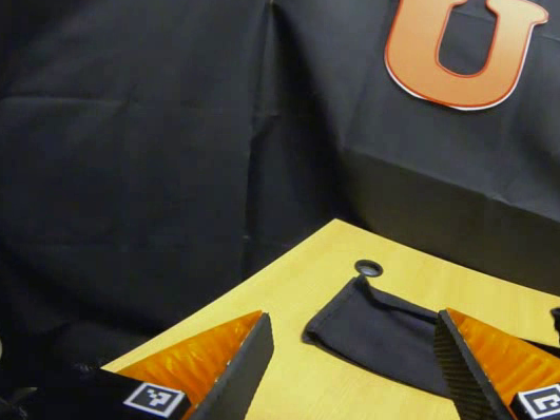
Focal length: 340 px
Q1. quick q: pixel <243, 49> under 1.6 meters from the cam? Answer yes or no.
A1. yes

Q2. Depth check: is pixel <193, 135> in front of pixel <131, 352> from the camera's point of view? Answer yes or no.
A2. no

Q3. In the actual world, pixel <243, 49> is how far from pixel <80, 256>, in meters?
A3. 0.617

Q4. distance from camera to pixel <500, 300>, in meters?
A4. 0.497

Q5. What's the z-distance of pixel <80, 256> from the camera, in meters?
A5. 0.667

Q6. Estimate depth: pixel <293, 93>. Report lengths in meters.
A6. 0.673

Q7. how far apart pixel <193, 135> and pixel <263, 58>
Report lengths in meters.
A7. 0.235

